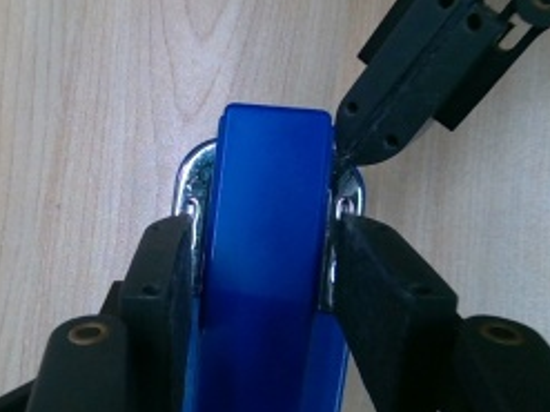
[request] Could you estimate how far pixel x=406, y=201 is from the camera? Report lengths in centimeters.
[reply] Approximately 15.6 centimeters
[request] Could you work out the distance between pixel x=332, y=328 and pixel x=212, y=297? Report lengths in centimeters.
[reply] Approximately 2.7 centimeters
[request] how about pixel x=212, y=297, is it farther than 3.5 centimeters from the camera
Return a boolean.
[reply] True
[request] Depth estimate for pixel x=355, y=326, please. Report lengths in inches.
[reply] Approximately 3.4 inches
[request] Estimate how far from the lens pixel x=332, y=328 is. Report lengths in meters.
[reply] Approximately 0.098 meters
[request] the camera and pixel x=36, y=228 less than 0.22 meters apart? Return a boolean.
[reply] True
